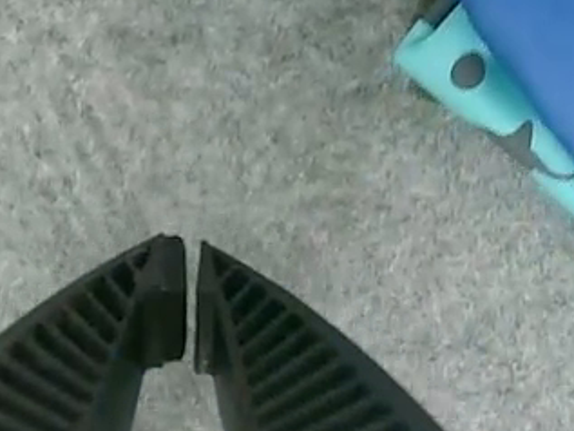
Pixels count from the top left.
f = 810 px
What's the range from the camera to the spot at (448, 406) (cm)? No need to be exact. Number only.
29
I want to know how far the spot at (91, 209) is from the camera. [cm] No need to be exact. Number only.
26
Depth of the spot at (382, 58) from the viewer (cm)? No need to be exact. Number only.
26
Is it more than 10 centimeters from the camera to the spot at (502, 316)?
yep
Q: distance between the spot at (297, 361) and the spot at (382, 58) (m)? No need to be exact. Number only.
0.17
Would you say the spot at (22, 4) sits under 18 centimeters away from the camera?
nope
